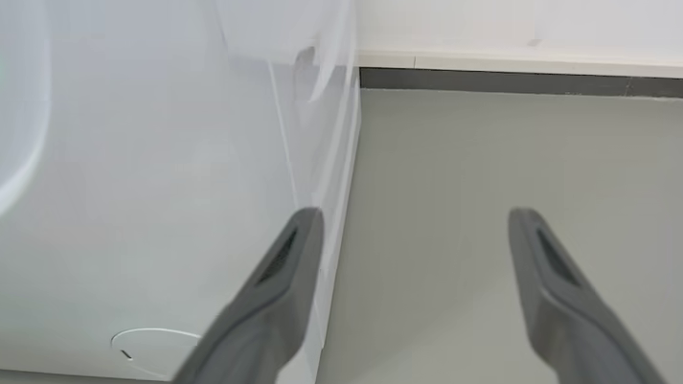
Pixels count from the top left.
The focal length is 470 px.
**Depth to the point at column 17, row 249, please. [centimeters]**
Its depth is about 34.8 centimeters.

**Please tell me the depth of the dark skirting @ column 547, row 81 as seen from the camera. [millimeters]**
I'd say 844 millimeters.

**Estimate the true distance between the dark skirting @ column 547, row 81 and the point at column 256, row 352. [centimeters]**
About 89.1 centimeters.

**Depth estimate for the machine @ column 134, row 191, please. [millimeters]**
The camera is 290 millimeters from the machine @ column 134, row 191.

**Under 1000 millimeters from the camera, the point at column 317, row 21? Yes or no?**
yes

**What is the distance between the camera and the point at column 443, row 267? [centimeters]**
59.7 centimeters, roughly.

